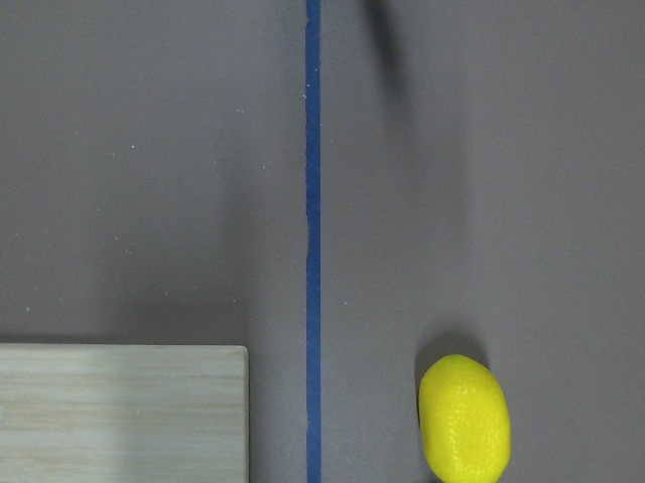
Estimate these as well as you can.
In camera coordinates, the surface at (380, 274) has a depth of 12.8 in.
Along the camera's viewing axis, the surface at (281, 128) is 12.8 in out.
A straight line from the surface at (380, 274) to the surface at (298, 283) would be 2.3 in long.
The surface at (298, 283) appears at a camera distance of 12.8 in.
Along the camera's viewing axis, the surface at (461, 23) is 12.8 in out.
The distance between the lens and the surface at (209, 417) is 12.3 in.
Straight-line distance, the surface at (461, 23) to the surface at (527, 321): 8.4 in.
